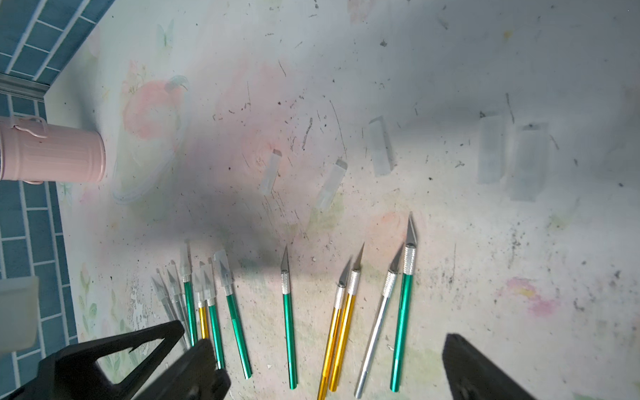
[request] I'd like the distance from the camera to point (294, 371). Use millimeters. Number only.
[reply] 247
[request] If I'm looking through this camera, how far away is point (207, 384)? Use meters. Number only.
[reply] 0.086
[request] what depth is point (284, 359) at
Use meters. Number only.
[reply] 0.257
